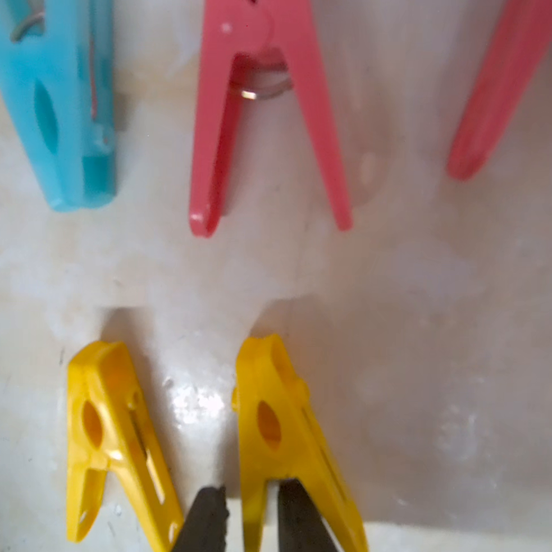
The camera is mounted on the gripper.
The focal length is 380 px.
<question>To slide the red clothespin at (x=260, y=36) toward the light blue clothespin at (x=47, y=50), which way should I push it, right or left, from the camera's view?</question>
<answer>left</answer>
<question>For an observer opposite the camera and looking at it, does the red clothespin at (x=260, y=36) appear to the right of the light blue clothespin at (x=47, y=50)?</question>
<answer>no</answer>
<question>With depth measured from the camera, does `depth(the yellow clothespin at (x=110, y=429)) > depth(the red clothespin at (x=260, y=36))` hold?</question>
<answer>yes</answer>
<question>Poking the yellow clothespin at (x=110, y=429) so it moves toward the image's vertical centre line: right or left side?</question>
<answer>left</answer>
